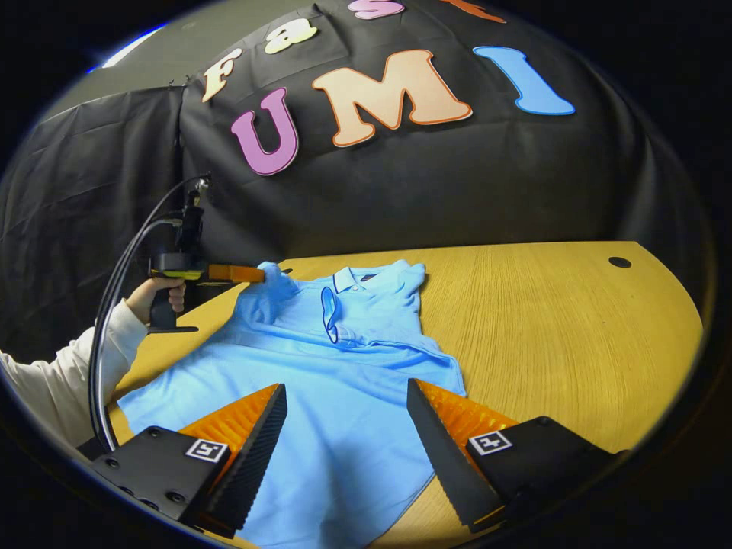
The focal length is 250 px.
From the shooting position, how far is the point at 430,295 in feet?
1.225

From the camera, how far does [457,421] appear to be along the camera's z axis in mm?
87

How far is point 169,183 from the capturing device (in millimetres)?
675

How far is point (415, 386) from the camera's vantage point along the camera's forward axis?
0.130 meters

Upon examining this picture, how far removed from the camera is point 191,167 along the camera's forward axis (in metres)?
0.730

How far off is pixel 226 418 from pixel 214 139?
988 millimetres

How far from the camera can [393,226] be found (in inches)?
24.62

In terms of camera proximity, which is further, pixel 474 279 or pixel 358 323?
pixel 474 279

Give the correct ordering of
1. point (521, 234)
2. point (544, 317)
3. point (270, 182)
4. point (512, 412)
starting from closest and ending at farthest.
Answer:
1. point (512, 412)
2. point (544, 317)
3. point (521, 234)
4. point (270, 182)

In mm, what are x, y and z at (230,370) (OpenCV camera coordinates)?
(-176, 143, 262)

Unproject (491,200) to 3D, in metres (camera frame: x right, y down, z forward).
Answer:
(0.297, -0.196, 0.495)

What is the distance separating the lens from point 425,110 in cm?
44.1

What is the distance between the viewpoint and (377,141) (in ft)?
1.708

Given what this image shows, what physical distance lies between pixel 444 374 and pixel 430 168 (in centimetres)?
50.4

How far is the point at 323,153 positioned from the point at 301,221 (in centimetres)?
24.5

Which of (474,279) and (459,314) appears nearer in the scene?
(459,314)

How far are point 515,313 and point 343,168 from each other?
0.549 m

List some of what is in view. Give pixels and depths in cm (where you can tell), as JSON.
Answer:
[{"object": "black cable", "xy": [101, 317]}, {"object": "raised sleeve", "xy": [266, 293], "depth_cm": 40.3}]
